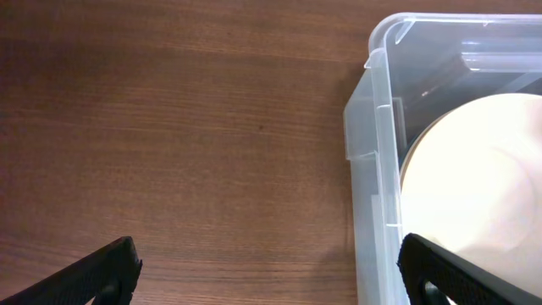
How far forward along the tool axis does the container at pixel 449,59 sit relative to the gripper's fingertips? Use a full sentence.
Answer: The gripper's remaining advance to be level with the container at pixel 449,59 is 19.3 centimetres.
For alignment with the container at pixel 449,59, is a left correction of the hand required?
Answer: no
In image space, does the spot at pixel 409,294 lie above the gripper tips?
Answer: No.
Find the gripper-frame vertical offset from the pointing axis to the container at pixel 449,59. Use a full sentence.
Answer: The up/down offset of the container at pixel 449,59 from the tool axis, in the gripper frame, is 3.9 centimetres up.
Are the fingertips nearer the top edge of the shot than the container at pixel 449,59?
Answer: No.
